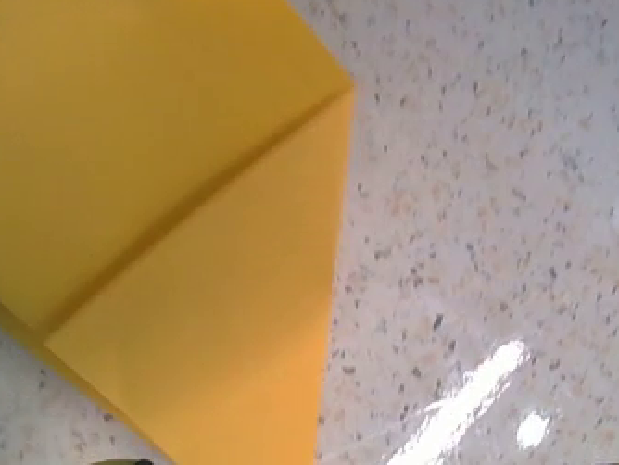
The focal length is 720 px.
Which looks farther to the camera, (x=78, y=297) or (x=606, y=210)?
(x=606, y=210)

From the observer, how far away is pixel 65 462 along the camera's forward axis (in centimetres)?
19.3

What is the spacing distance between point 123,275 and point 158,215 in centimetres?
1.6

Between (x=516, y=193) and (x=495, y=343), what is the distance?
5.3 centimetres

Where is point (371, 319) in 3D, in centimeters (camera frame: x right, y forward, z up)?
(2.0, 22.4, -2.7)

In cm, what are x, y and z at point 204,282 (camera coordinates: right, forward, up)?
(-2.4, 16.8, -1.2)

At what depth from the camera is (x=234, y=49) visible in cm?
16.4

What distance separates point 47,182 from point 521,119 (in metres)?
0.162

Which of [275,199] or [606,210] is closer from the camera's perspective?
[275,199]

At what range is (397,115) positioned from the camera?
23.7 cm

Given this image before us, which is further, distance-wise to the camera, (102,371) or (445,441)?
(445,441)

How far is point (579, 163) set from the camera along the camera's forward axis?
257 millimetres

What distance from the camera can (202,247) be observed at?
16.6 centimetres

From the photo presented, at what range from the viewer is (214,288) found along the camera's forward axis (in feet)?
0.557

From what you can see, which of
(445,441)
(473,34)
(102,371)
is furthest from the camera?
(473,34)

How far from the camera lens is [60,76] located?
165 mm

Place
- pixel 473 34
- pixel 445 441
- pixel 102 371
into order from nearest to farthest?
pixel 102 371 → pixel 445 441 → pixel 473 34

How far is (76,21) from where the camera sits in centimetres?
16.4

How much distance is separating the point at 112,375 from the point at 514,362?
0.135 m

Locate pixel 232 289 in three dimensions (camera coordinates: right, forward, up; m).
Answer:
(-0.018, 0.171, -0.013)

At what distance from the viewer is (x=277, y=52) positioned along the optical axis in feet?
0.538

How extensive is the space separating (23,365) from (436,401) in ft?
0.398

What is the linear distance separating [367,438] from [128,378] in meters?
0.085
